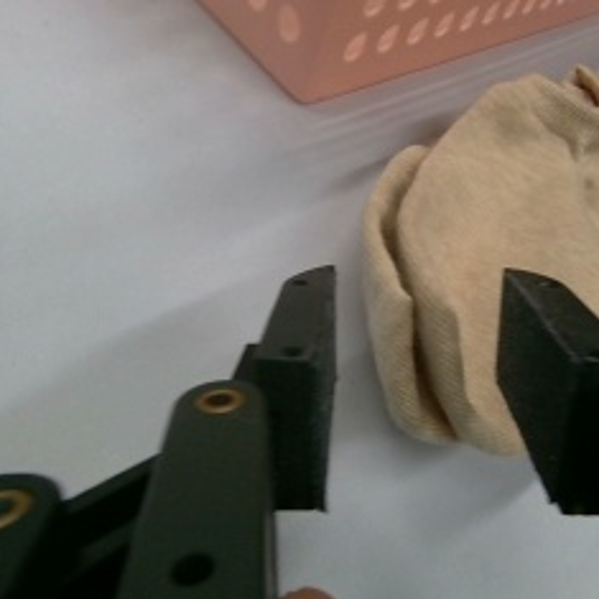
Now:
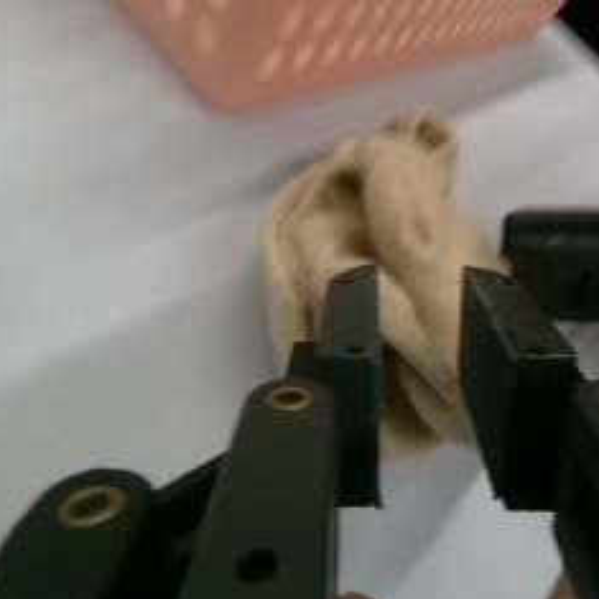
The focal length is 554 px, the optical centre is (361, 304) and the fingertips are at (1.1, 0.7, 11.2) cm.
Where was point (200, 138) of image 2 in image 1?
[288, 131]
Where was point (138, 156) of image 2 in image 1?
[226, 153]
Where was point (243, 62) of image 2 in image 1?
[327, 49]
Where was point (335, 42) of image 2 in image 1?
[420, 19]
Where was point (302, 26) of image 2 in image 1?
[386, 4]
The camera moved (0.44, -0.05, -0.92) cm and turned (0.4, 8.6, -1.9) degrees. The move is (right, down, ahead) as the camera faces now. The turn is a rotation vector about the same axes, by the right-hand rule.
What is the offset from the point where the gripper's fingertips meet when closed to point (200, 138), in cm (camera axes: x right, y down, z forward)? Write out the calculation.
In image 1: (288, 131)
Lens distortion: small
With the camera's turn undone = (288, 131) rotated by (-0.4, -8.6, 1.9) degrees = (207, 126)
Shift in y = 126 - 138 = -12 px
Pixels from centre = 126 - 304 = -178 px
Depth = (focal length × move down - pixels from centre × move ahead) / shift = (554 × (-0.05) - (-178) × (-0.92)) / (-12) = (-27.7 - 163.76) / (-12) = -191.46 / (-12) = 16.0 cm
Right of the camera = (x - centre x) × depth / focal length = (200 - 361) × 16.0 / 554 = -4.6 cm
Down from the camera = (y - centre y) × depth / focal length = (138 - 304) × 16.0 / 554 = -4.8 cm
From the fingertips = (right, down, depth) - fingertips = (-4.6, -4.8, 16.0) - (1.1, 0.7, 11.2) = (-5.7, -5.5, 4.8) cm
Between the fingers? no
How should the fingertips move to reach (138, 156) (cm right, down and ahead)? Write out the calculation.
In image 1: (226, 153)
Lens distortion: small
With the camera's turn undone = (226, 153) rotated by (-0.4, -8.6, 1.9) degrees = (140, 144)
Shift in y = 144 - 156 = -12 px
Pixels from centre = 144 - 304 = -160 px
Depth = (focal length × move down - pixels from centre × move ahead) / shift = (554 × (-0.05) - (-160) × (-0.92)) / (-12) = (-27.7 - 147.2) / (-12) = -174.9 / (-12) = 14.6 cm
Right of the camera = (x - centre x) × depth / focal length = (138 - 361) × 14.6 / 554 = -5.9 cm
Down from the camera = (y - centre y) × depth / focal length = (156 - 304) × 14.6 / 554 = -3.9 cm
From the fingertips = (right, down, depth) - fingertips = (-5.9, -3.9, 14.6) - (1.1, 0.7, 11.2) = (-7.0, -4.6, 3.4) cm
Between the fingers? no
